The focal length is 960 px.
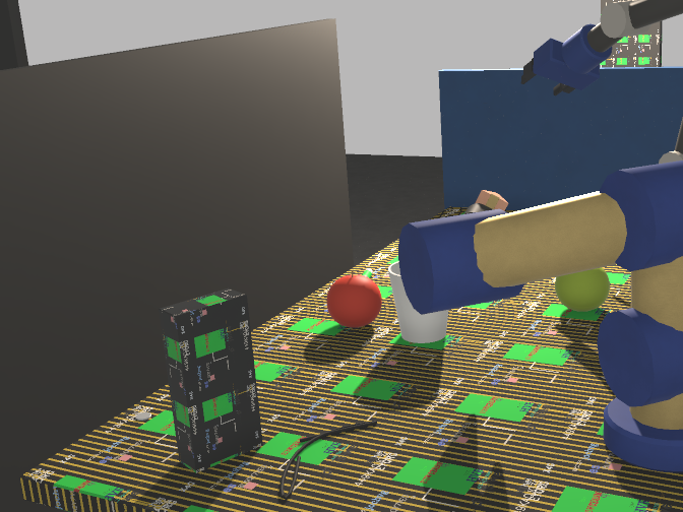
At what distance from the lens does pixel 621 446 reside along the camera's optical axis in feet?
3.126

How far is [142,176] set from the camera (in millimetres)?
1538

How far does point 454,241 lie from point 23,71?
683mm

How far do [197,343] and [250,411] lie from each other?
10.8 cm

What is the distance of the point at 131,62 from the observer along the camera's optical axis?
1.495 meters

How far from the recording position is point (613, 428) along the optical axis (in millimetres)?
961

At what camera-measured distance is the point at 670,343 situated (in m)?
0.904

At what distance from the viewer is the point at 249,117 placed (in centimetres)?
178.3

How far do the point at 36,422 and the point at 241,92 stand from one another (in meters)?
0.699

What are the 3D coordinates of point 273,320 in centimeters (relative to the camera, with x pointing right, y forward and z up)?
(-10.0, 142.7, -9.6)

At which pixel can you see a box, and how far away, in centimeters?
[211, 378], 99.3 centimeters

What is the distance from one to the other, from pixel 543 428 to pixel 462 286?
19.4 cm

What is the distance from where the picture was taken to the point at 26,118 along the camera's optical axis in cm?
132.3

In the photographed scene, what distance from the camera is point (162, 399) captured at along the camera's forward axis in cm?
118.7

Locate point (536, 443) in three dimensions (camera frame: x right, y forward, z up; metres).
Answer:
(0.205, 1.008, -0.197)
